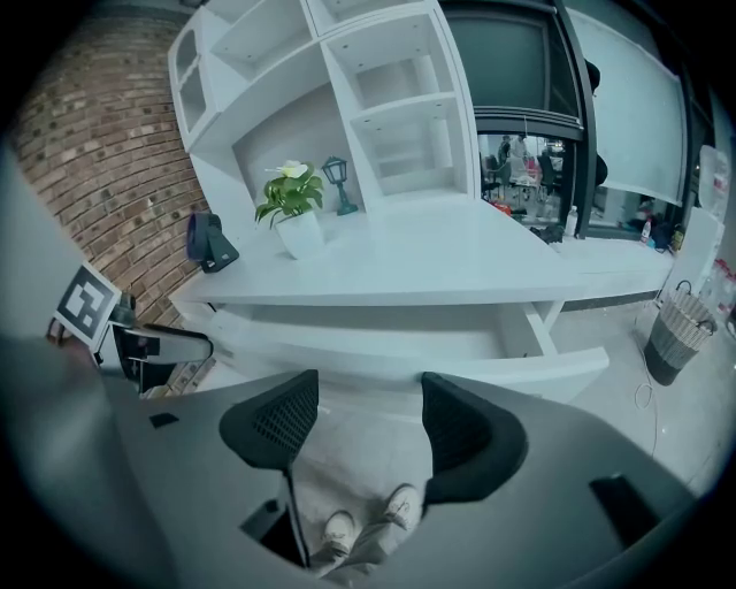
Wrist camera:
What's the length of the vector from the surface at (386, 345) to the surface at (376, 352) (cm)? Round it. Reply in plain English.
Straight-line distance, the surface at (386, 345) to the surface at (376, 352): 2 centimeters.

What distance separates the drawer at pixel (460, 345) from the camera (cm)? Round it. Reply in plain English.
The drawer at pixel (460, 345) lies at roughly 22 centimeters from the camera.

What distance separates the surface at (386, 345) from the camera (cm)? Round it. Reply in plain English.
The camera is separated from the surface at (386, 345) by 25 centimeters.

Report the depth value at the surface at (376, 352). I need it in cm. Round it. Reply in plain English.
The surface at (376, 352) lies at roughly 25 centimeters from the camera.

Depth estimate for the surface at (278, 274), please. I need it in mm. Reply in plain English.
From the viewpoint of this photo, the surface at (278, 274) is 245 millimeters away.

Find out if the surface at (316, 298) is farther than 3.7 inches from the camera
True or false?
True

